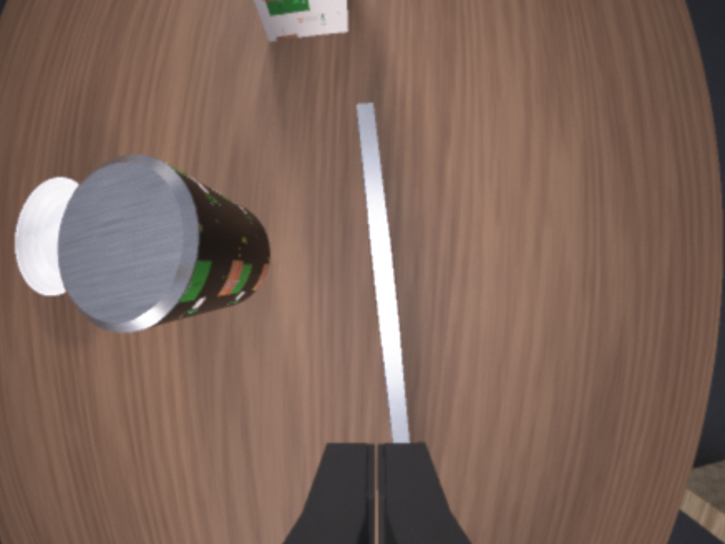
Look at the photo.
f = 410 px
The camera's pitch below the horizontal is 89 deg.
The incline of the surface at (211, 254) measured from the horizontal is 90 deg.
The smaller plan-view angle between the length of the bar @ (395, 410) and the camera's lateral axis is 84 deg.
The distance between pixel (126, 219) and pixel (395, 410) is 0.173 m.
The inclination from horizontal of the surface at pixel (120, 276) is 0 deg.
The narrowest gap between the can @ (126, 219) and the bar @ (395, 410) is 0.061 m.
